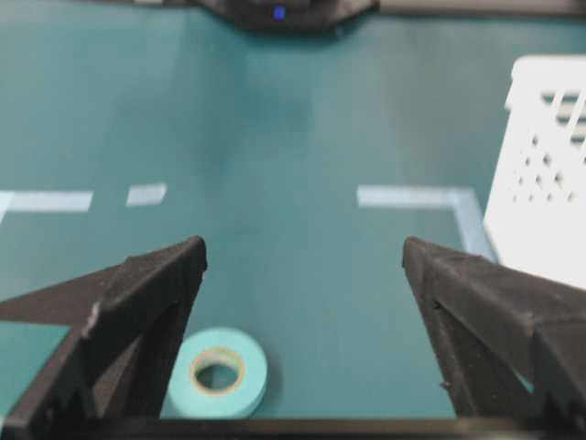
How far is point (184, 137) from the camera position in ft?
1.576

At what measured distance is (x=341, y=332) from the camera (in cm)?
35.6

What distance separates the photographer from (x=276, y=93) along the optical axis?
0.529m

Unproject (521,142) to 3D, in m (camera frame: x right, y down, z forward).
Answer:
(0.138, -0.051, 0.354)

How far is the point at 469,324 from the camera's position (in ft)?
0.368

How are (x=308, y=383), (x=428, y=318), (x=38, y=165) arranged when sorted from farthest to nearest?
(x=38, y=165) > (x=308, y=383) > (x=428, y=318)

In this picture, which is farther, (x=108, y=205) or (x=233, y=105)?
(x=233, y=105)

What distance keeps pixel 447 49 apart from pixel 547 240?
0.267m

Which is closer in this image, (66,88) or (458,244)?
(458,244)

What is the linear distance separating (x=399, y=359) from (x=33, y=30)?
484 millimetres

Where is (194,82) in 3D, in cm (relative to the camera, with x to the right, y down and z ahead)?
(-8.5, -13.1, 53.5)

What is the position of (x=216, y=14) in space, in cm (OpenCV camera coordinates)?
(-7.4, -21.7, 60.3)

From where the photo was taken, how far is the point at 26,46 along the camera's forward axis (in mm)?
567

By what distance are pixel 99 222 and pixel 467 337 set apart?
0.331m

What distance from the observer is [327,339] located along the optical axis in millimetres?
352

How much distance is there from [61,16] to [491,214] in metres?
0.471

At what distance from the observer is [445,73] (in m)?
0.565

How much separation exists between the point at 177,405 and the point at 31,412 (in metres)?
0.247

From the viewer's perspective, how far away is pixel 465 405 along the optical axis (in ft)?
0.384

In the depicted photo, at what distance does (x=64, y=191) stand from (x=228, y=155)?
12.4 centimetres

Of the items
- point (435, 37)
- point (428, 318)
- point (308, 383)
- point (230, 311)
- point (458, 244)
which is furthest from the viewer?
point (435, 37)

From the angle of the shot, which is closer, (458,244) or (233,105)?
(458,244)

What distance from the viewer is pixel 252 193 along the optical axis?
436mm
